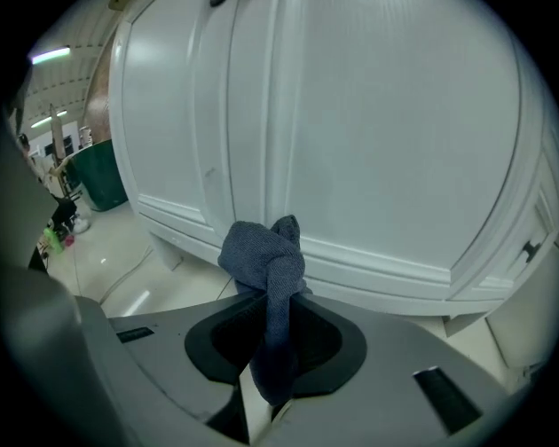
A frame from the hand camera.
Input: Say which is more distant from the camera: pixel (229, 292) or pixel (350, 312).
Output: pixel (229, 292)
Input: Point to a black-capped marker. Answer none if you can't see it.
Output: none
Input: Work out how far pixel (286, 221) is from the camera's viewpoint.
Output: 11.7cm
